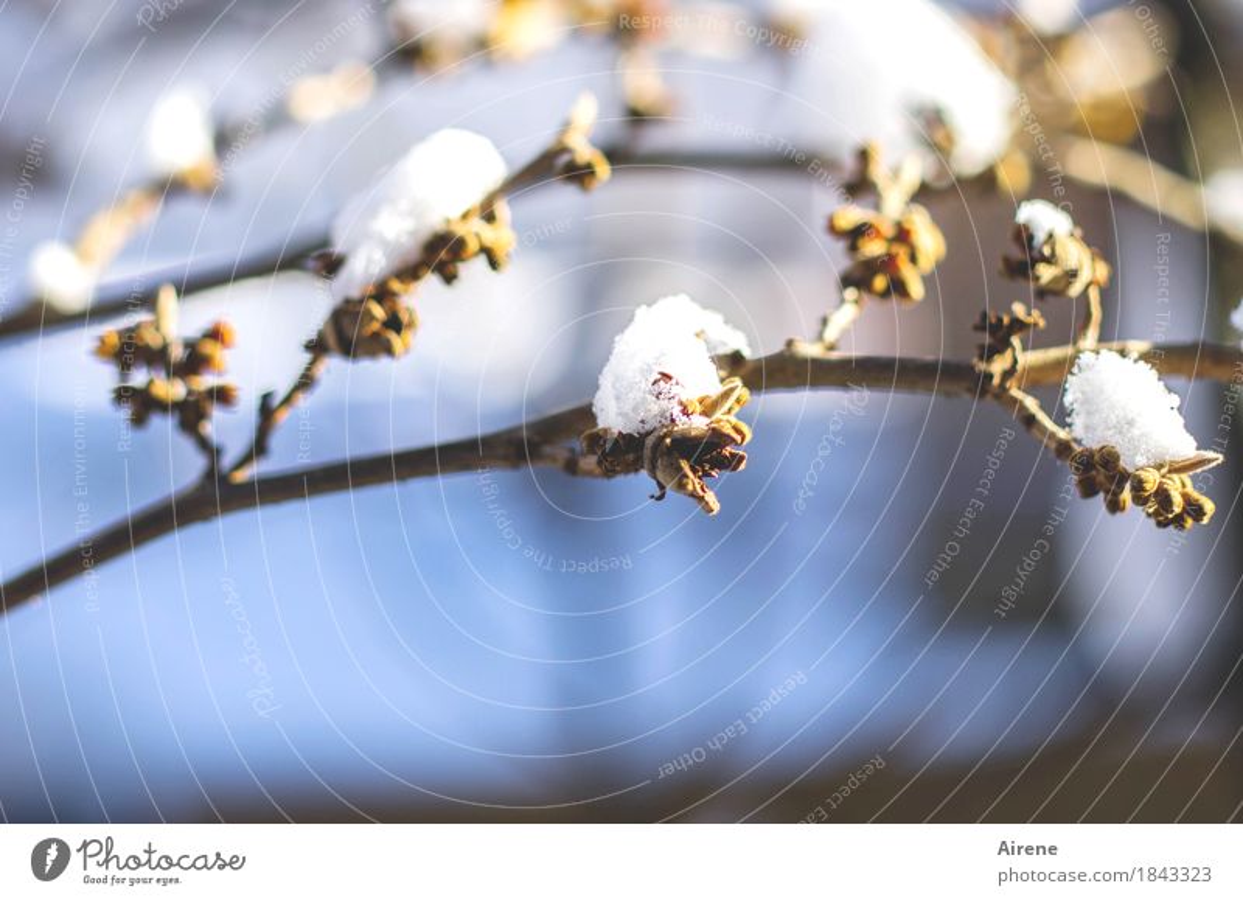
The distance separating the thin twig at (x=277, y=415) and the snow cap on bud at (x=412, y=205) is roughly 0.030 m.
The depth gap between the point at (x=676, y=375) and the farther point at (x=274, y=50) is 0.064 m.
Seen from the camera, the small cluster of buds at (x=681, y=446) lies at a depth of 0.175 m.
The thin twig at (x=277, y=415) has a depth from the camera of 0.199 m.
